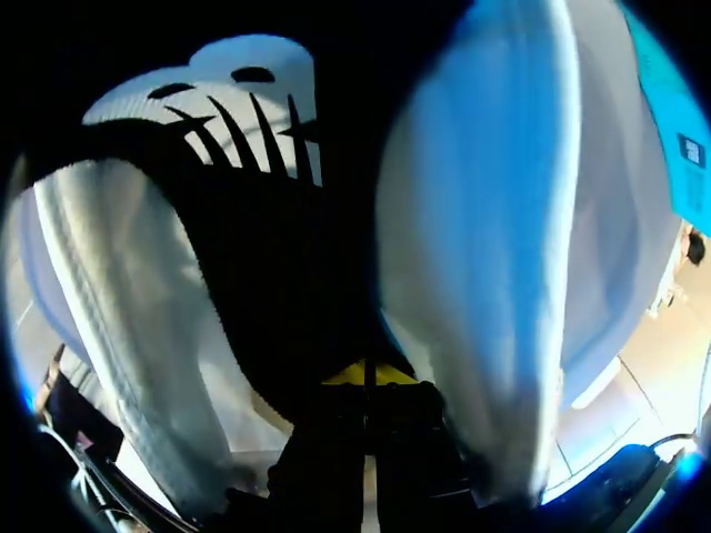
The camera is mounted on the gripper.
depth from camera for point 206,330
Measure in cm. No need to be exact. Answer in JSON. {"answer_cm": 12}
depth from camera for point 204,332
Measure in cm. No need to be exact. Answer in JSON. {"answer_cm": 12}
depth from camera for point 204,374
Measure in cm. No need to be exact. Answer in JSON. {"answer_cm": 15}
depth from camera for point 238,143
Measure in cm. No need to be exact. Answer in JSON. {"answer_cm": 8}
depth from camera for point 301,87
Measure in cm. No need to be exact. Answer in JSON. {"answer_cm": 7}
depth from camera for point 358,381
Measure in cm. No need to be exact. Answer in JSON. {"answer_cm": 8}
